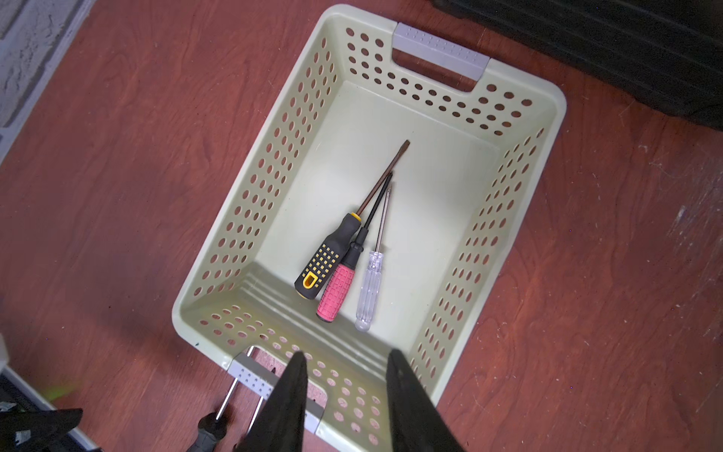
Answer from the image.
Q: Horizontally in the image, which side of the gripper is the pink screwdriver near [338, 290] on?
a) right
b) left
A: b
Q: Looking at this image, is the gripper to the left of the dotted screwdriver near [325, 261]?
a) Yes
b) No
A: b
Q: Would the gripper's fingertips pass the dotted screwdriver near [325, 261] on a forward move of 7 cm?
a) No
b) Yes
A: a
